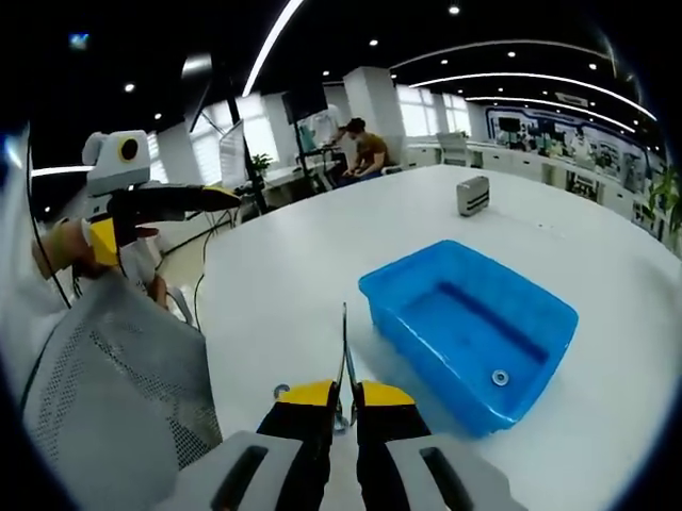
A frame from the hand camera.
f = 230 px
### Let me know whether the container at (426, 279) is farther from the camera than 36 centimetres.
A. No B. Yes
A

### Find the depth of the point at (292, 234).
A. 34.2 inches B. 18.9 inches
B

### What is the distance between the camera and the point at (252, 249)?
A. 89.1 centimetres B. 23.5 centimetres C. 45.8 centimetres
C

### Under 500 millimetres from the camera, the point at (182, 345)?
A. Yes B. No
A

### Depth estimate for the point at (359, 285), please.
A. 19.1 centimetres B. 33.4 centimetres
A

